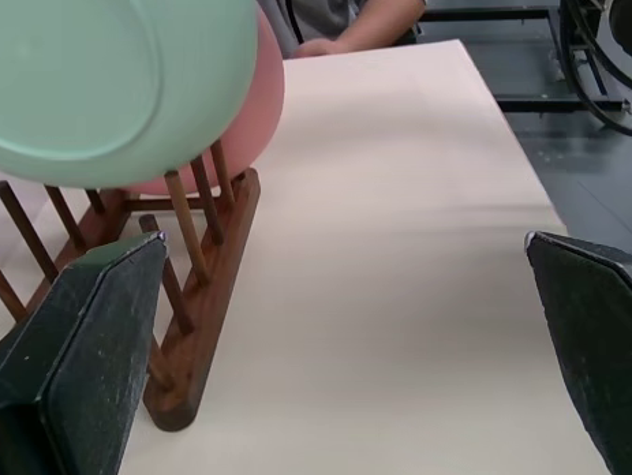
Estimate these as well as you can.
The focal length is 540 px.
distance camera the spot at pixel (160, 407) 26.3 centimetres
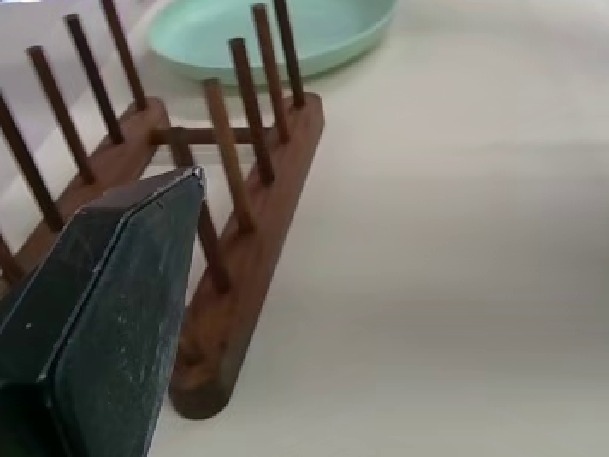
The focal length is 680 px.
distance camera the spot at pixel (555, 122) 37.0 centimetres
